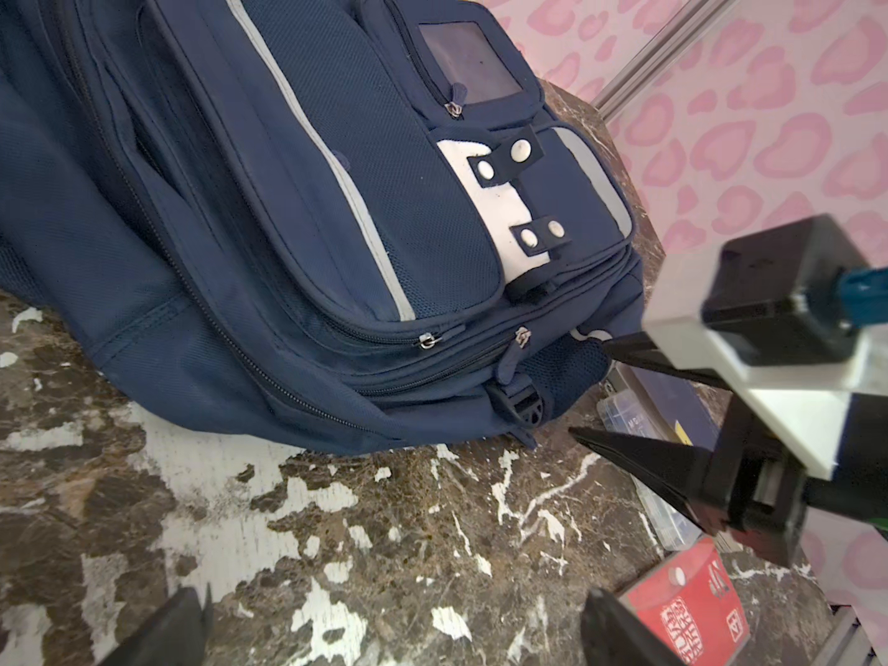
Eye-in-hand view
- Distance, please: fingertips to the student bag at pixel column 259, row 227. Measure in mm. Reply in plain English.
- Estimated at 151 mm.
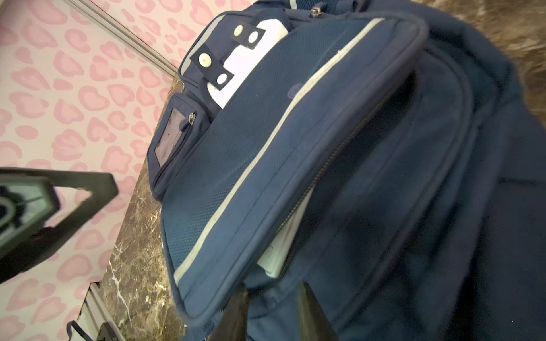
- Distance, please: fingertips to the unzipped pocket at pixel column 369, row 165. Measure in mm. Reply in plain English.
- Estimated at 93 mm.
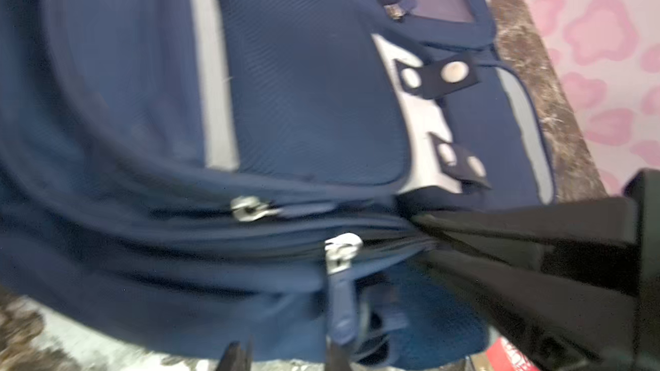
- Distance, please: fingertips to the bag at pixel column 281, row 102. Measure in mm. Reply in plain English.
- Estimated at 90 mm.
